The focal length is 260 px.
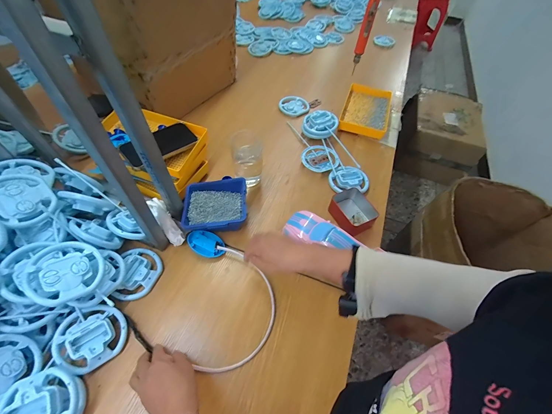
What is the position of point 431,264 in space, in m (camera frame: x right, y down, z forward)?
(0.210, 0.078, 0.346)

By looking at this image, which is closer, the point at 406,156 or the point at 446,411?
the point at 446,411

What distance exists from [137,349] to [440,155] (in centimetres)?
159.1

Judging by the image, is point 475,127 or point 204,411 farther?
point 475,127

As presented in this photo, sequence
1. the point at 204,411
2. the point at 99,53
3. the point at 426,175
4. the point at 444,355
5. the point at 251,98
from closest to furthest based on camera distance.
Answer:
the point at 444,355 < the point at 99,53 < the point at 204,411 < the point at 251,98 < the point at 426,175

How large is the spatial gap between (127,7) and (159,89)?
0.597 ft

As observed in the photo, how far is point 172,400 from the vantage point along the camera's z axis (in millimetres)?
336

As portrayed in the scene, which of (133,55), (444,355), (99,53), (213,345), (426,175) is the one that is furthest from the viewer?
(426,175)

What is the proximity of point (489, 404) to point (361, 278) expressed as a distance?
0.671 feet

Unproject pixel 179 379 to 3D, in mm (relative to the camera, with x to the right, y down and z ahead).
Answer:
(-136, 245, 364)

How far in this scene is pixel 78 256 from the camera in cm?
44.0

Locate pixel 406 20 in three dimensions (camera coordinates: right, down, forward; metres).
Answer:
(0.536, -0.765, 1.057)

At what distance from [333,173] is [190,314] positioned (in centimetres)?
47.0

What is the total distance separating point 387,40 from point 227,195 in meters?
0.909

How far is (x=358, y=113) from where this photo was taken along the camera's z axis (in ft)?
2.674

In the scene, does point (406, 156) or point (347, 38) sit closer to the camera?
point (347, 38)

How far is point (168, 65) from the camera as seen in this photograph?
2.166ft

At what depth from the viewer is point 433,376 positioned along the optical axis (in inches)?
7.33

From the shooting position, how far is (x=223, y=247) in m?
0.549

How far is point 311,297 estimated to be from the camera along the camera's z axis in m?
0.528

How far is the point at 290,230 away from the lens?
53.5cm

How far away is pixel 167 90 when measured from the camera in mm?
691

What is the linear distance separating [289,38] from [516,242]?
1212 millimetres
